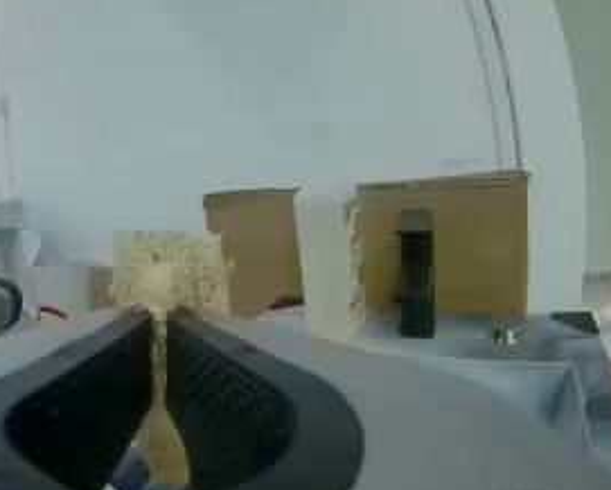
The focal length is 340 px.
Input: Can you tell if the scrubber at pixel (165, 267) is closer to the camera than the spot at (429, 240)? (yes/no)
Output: yes
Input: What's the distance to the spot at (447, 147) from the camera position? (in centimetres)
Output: That's 56cm.
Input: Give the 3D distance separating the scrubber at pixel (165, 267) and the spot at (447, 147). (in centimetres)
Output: That's roughly 55cm.
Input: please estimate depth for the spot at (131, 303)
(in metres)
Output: 0.11m or so.
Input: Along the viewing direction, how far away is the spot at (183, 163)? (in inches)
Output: Maybe 30in.
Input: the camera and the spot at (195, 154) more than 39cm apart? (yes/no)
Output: yes
